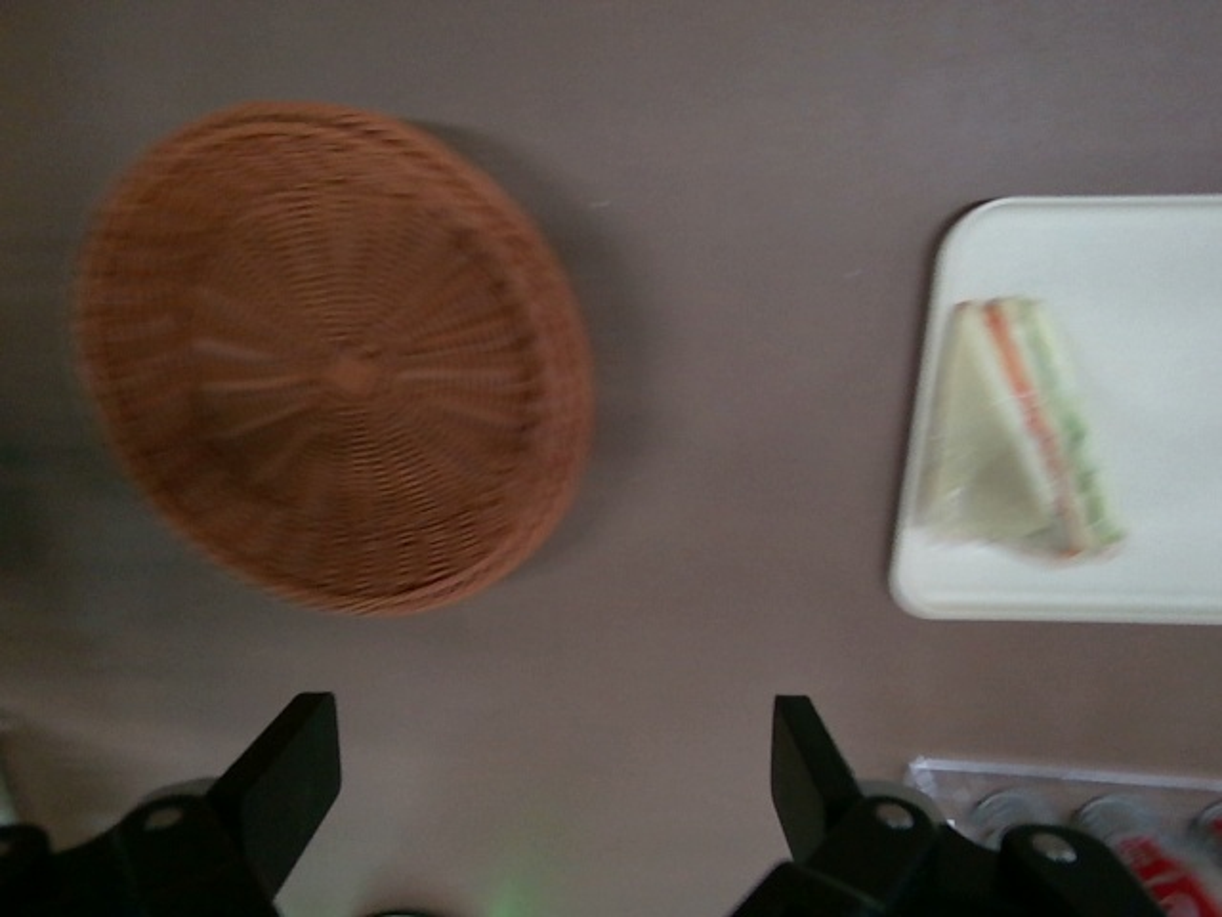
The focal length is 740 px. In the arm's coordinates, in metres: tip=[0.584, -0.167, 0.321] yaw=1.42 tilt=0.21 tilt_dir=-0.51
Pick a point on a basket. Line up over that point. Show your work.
Basket: pixel (335, 354)
Going straight down, the gripper lands at: (630, 371)
Gap right in the image ≈ -0.179 m
Gap up in the image ≈ 0.014 m
Image right, in the arm's axes = (cos(yaw), sin(yaw)) = (cos(1.42), sin(1.42)) = (0.150, 0.989)
Image up, in the arm's axes = (-sin(yaw), cos(yaw)) = (-0.989, 0.150)
Move = gap right × image right + gap up × image up = -0.179 × (0.150, 0.989) + 0.014 × (-0.989, 0.150) = (-0.041, -0.175) m
Goal = tip + move = (0.584, -0.167) + (-0.041, -0.175) = (0.543, -0.342) m
Distance to move = √((-0.041)² + (-0.175)²) = 0.180 m
Lined up already (within 0.02 m)? 0.180 ≥ 0.02, so no
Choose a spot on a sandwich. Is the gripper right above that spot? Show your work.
Sandwich: pixel (1012, 428)
Going straight down, the gripper lands at: (630, 371)
Gap right in the image ≈ 0.233 m
Gap up in the image ≈ -0.032 m
Image right, in the arm's axes = (cos(yaw), sin(yaw)) = (cos(1.42), sin(1.42)) = (0.150, 0.989)
Image up, in the arm's axes = (-sin(yaw), cos(yaw)) = (-0.989, 0.150)
Move = gap right × image right + gap up × image up = 0.233 × (0.150, 0.989) + (-0.032) × (-0.989, 0.150) = (0.067, 0.226) m
Goal = tip + move = (0.584, -0.167) + (0.067, 0.226) = (0.651, 0.059) m
Distance to move = √(0.067² + 0.226²) = 0.236 m
Lined up (within 0.02 m)? 0.236 ≥ 0.02, so no
